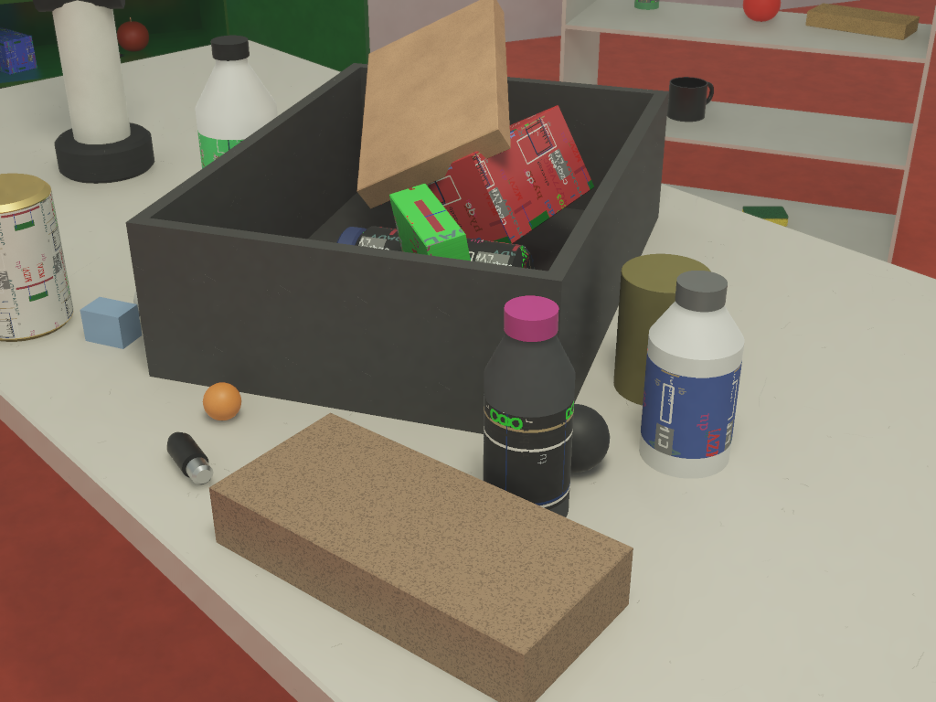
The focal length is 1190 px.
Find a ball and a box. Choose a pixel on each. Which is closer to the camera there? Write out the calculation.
Ball: pixel (221, 401), depth ≈ 78.7 cm
Box: pixel (426, 556), depth ≈ 61.5 cm
Comparison: 61.5 < 78.7
Closer to the camera: box
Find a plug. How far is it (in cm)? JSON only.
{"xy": [189, 458], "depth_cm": 73.7}
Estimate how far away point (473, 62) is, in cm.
95.2
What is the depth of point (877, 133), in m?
2.517
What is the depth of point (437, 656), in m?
0.597
